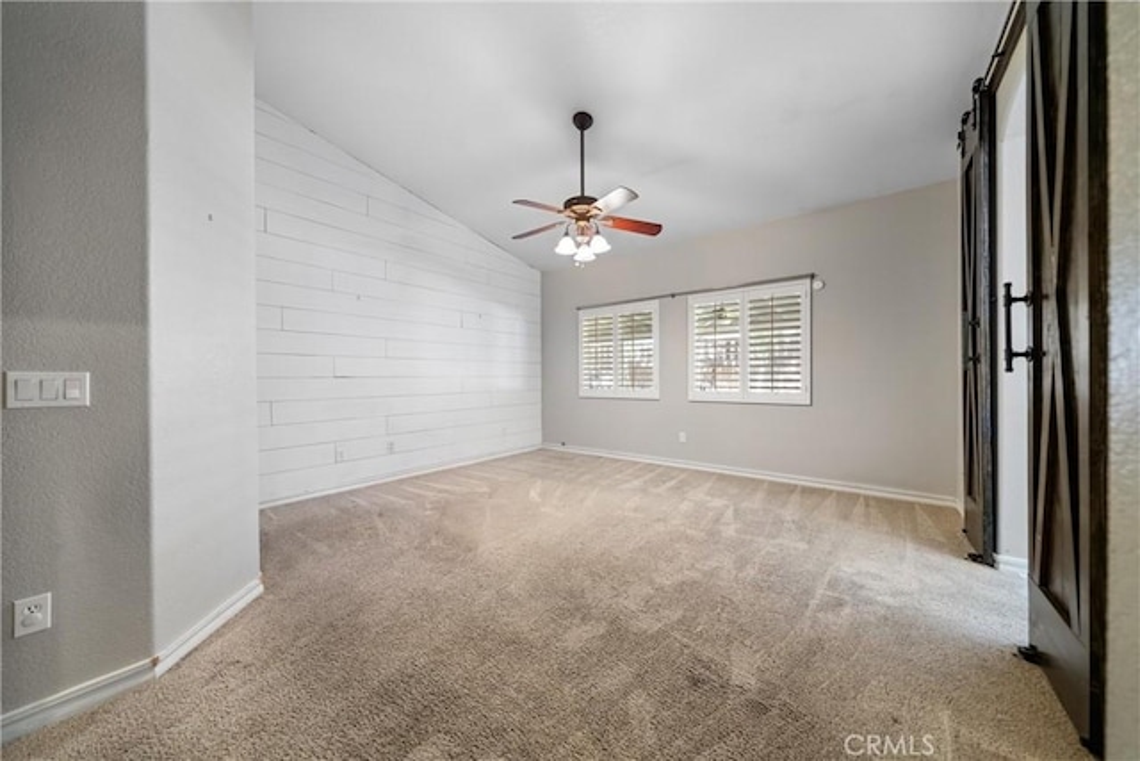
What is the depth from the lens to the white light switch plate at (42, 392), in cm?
136.7
